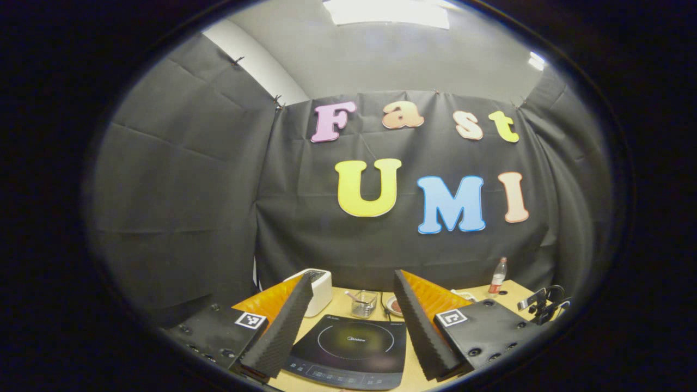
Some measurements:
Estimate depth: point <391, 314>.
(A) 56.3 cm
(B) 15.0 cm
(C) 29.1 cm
A
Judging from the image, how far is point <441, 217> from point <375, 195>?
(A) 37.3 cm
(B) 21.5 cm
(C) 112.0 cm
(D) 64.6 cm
A
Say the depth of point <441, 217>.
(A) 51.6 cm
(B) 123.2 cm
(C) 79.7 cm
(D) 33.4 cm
C
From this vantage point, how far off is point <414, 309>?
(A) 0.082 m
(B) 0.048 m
A
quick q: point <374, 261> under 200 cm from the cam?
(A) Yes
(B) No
A
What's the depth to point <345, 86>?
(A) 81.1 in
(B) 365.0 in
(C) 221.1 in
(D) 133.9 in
A
